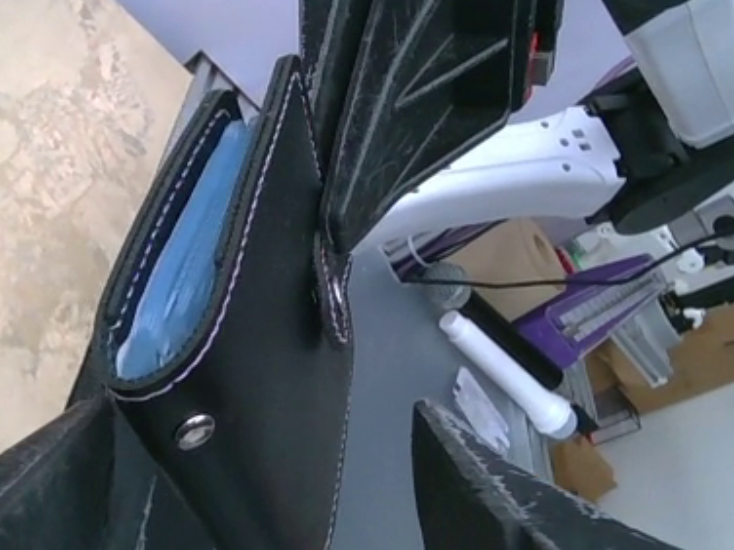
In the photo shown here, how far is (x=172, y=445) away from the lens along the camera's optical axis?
0.113 metres

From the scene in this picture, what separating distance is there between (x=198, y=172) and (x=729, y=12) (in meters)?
0.339

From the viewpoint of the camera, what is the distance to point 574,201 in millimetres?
508

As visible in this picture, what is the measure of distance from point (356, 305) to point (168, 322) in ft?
1.983

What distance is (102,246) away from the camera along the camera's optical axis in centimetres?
49.0

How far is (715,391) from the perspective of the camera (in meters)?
2.833

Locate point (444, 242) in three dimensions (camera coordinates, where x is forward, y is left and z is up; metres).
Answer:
(0.830, -0.081, 0.034)

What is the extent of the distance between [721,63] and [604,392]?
2.668m

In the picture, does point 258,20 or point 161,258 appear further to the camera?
point 258,20

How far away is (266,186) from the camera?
12.8 cm

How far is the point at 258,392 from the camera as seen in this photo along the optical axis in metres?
0.130

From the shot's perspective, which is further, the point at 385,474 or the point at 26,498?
the point at 385,474

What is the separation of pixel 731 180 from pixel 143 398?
0.502 m

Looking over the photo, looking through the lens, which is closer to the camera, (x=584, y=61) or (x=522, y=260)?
(x=584, y=61)

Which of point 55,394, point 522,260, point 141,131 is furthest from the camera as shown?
point 522,260

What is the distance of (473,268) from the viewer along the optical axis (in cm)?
87.4

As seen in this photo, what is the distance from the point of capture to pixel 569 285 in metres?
0.927

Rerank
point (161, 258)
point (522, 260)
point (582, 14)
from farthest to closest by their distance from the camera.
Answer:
point (522, 260)
point (582, 14)
point (161, 258)

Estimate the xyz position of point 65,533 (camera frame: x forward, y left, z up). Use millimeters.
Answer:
(109, 45, -39)

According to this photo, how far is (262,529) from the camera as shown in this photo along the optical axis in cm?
14.4

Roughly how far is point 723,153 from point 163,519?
1.342ft

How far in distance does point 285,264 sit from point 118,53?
1.781 feet

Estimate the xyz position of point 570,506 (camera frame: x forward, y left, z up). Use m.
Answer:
(0.095, -0.025, -0.028)
